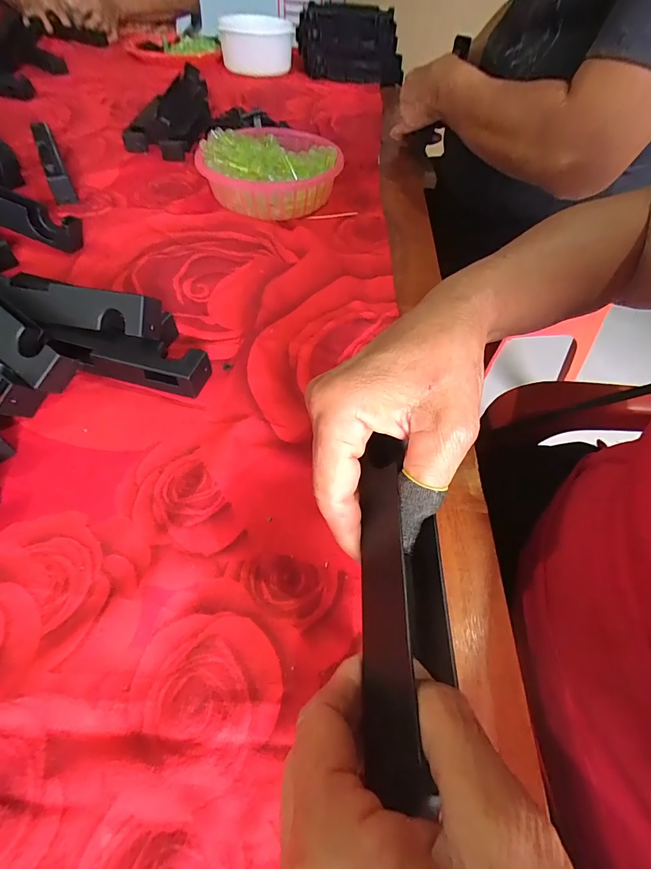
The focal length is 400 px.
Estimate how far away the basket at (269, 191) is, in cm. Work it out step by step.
Edge pixels: (195, 166), (343, 166)
Physical span ≈ 18.1 cm
Span in the image = 343 − 195 = 148 px
Depth = focal length × physical span ÷ span in the image = 400 × 18.1 ÷ 148 = 48.9 cm
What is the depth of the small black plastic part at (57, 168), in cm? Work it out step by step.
Edge pixels: (36, 122), (68, 204)
Physical span ≈ 11.2 cm
Span in the image = √((68 − 36)² + (204 − 122)²) = 88 px
Depth = focal length × physical span ÷ span in the image = 400 × 11.2 ÷ 88 = 50.9 cm
